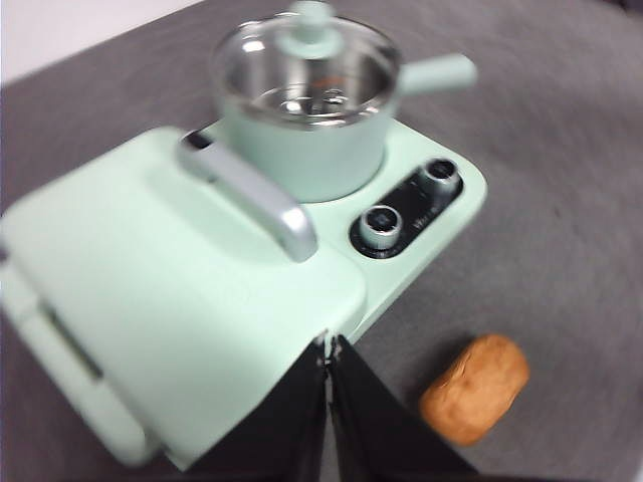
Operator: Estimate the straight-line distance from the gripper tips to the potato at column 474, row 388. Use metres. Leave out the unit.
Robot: 0.240
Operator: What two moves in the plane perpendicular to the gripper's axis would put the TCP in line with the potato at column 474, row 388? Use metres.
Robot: 0.103 to the right, 0.141 down
